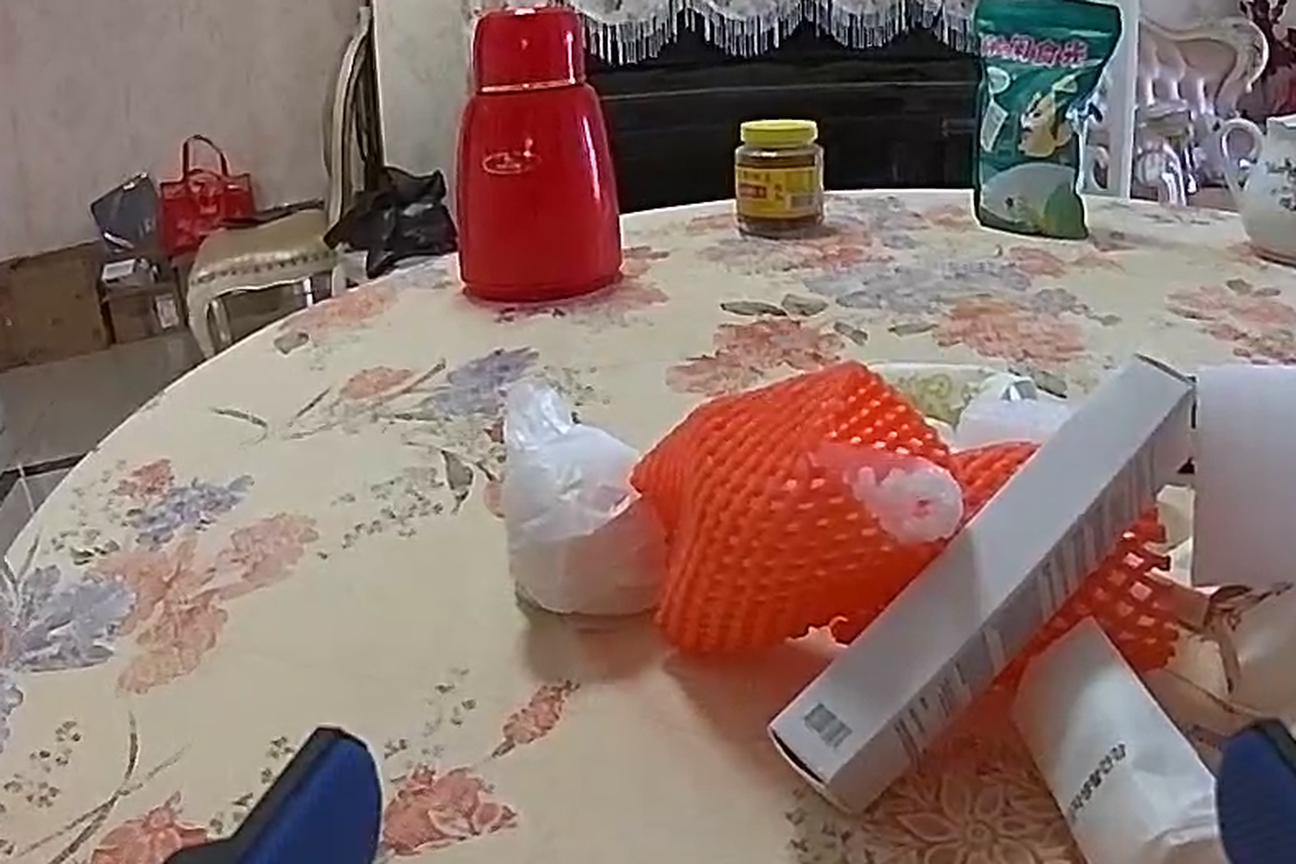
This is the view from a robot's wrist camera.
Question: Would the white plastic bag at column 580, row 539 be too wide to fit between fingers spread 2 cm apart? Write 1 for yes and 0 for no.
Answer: 1

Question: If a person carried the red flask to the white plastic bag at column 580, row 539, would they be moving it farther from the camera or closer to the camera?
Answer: closer

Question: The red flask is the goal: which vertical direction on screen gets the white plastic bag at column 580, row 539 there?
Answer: up

